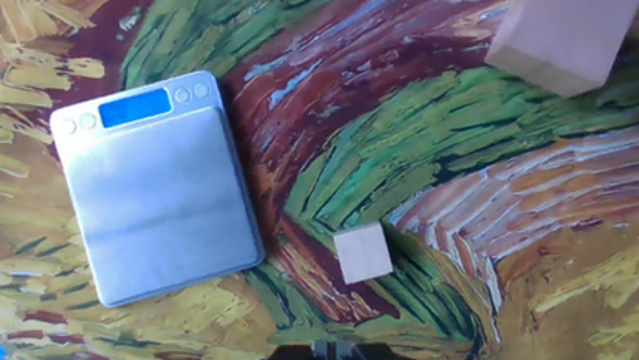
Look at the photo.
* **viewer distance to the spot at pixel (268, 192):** 42.9 centimeters.
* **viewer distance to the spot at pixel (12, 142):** 43.2 centimeters.
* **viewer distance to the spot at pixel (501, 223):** 42.4 centimeters.
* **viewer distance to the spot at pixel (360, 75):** 42.6 centimeters.
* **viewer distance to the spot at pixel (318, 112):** 42.7 centimeters.
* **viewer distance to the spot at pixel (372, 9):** 42.5 centimeters.
